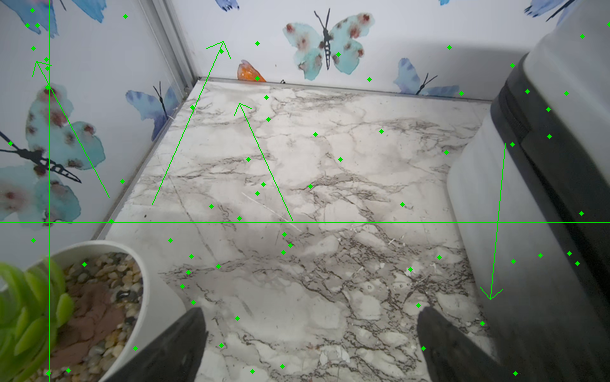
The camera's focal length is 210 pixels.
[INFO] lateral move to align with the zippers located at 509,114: 16.9cm right.
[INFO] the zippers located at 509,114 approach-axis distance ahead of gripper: 12.4cm.
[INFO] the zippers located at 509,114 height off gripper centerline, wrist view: 6.4cm up.
